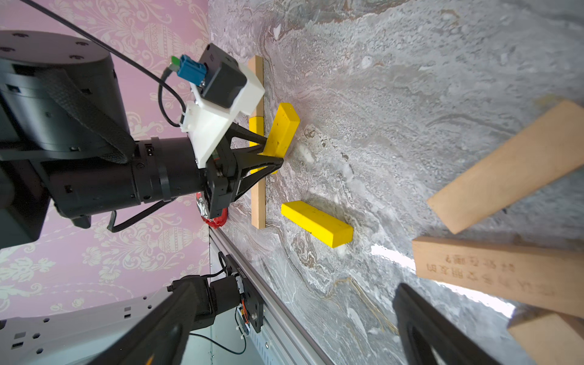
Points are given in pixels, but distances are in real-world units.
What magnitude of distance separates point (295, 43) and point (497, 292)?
29.0 centimetres

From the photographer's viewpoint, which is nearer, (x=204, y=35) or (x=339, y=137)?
(x=339, y=137)

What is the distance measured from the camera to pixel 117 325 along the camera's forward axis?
1.025ft

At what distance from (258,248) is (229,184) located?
0.22 metres

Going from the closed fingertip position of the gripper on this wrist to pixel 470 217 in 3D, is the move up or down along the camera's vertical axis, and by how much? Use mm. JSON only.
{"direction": "up", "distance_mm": 30}

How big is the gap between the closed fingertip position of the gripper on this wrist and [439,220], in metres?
0.12

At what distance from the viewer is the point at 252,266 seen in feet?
1.41

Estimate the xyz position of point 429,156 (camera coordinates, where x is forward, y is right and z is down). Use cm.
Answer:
(14.8, 10.0, -1.5)

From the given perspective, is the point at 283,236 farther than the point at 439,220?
Yes

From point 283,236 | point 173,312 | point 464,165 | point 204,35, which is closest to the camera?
point 173,312

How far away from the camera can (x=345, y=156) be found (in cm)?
21.0

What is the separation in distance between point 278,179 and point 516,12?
0.27 m

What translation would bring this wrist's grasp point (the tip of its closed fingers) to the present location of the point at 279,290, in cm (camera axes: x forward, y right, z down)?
(24.6, -2.1, 12.2)

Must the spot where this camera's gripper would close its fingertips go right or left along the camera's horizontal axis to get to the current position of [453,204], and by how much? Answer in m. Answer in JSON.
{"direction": "right", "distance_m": 0.099}

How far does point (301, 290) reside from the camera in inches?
11.35

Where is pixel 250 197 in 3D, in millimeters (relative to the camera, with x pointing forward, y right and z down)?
(411, -82, 35)

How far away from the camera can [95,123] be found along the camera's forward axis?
138 mm

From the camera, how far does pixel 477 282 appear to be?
119 millimetres

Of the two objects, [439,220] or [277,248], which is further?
[277,248]

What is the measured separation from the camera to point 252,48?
367 millimetres

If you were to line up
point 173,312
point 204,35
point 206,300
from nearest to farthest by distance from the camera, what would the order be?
1. point 173,312
2. point 206,300
3. point 204,35

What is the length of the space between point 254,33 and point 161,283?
29.02 inches

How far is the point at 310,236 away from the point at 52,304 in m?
0.74

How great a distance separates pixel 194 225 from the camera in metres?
0.70

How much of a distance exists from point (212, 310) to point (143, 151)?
0.36 metres

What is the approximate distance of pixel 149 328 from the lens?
0.222 ft

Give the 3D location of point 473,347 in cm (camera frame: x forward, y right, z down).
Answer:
(6.1, 5.4, 4.7)
